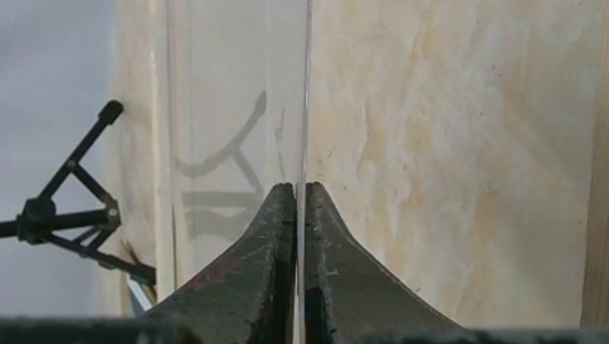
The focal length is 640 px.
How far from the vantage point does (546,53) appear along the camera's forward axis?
143 mm

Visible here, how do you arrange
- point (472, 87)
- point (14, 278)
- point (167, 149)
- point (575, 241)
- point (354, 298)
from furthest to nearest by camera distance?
point (14, 278), point (167, 149), point (472, 87), point (575, 241), point (354, 298)

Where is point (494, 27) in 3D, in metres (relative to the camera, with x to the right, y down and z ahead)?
(0.048, -0.036, 0.156)

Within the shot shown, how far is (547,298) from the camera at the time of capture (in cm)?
15.2

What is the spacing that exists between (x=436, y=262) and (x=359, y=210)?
4.3 centimetres

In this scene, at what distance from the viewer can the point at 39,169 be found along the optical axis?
28.55 inches

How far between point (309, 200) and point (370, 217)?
9.1 cm

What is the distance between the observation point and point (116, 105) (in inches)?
22.35

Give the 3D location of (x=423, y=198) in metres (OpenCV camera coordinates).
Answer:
(0.035, 0.008, 0.191)

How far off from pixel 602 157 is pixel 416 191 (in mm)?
86

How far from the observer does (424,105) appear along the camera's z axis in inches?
7.31

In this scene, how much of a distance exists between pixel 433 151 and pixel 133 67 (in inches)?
15.73

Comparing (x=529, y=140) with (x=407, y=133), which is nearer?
(x=529, y=140)

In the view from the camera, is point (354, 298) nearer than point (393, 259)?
Yes

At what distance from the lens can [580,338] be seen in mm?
34

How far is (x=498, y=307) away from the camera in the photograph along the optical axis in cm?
16.7

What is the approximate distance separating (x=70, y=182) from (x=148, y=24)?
0.19 metres

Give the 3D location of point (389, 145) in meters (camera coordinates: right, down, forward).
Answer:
(0.027, -0.009, 0.204)

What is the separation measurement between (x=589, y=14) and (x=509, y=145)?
1.51 inches

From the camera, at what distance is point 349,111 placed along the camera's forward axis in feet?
0.74

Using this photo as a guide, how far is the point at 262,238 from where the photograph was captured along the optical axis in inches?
4.27

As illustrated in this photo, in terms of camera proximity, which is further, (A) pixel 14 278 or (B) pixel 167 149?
(A) pixel 14 278

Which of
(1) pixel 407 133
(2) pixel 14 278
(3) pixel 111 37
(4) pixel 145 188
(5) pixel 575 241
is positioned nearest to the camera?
(5) pixel 575 241
